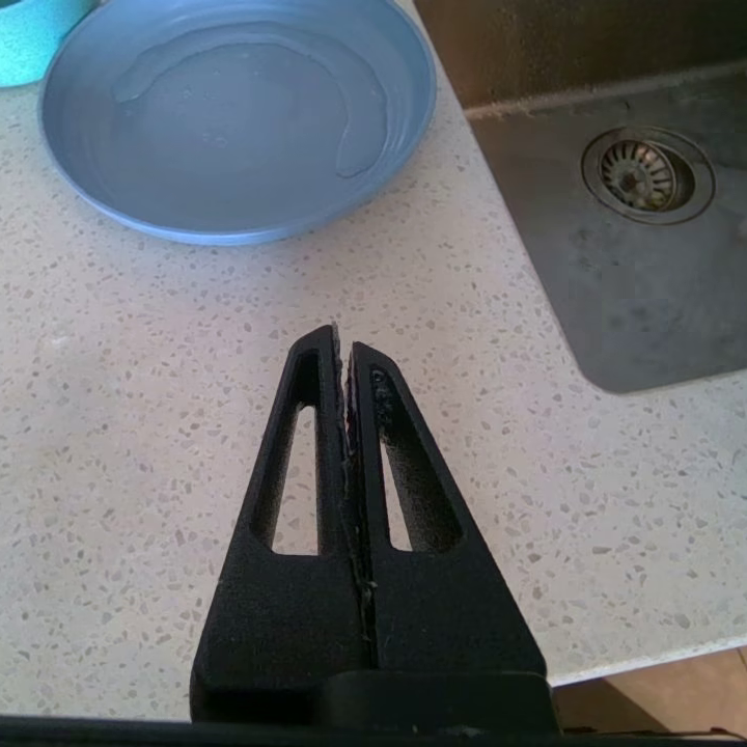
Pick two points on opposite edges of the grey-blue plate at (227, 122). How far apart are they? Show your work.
Actual size ≈ 20.1 cm
Edge pixels: (42, 122), (427, 122)
Apparent size = 427 − 42 = 385 px
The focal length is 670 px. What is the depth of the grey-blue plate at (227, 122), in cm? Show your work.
Distance = focal length × actual size / apparent size = 670 × 20.1 / 385 = 35.0 cm
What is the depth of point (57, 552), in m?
0.268
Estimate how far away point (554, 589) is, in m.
0.250
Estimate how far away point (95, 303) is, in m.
0.322
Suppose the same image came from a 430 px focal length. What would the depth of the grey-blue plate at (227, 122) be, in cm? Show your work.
Distance = focal length × actual size / apparent size = 430 × 20.1 / 385 = 22.4 cm
